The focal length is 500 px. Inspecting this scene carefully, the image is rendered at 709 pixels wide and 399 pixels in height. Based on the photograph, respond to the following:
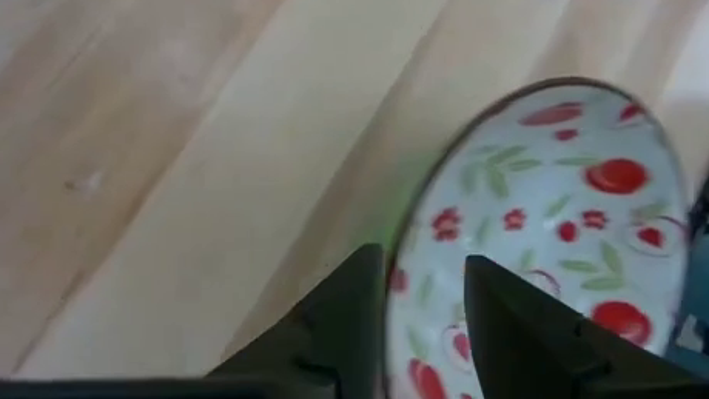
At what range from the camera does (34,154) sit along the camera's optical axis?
11.7cm

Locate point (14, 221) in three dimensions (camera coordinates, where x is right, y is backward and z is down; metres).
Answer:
(-0.078, -0.117, 0.005)

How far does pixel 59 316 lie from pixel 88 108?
0.051 metres

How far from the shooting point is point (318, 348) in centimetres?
6.5

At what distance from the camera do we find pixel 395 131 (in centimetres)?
16.4

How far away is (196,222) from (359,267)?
0.194 ft

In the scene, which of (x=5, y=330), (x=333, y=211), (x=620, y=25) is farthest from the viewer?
(x=620, y=25)

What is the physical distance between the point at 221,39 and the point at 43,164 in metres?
0.053

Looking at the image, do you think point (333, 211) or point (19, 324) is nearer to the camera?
point (19, 324)

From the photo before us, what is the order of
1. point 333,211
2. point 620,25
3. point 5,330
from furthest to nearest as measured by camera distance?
point 620,25 → point 333,211 → point 5,330

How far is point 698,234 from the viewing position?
270mm

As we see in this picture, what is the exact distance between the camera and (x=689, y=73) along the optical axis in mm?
243

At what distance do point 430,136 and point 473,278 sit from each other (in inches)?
3.38

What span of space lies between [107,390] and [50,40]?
0.107m

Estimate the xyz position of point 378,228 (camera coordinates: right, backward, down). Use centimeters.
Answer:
(0.8, -16.6, 1.0)

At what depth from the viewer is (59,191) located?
12.0 centimetres

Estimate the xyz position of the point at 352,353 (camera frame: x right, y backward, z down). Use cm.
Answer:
(0.0, -7.5, 2.3)

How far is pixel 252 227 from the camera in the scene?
0.144m

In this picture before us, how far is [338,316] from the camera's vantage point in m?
0.075

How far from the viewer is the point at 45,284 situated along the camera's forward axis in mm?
122

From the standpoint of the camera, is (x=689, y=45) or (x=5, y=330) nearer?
(x=5, y=330)

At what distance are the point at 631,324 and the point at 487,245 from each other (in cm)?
5.6

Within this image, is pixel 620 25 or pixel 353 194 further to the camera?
pixel 620 25
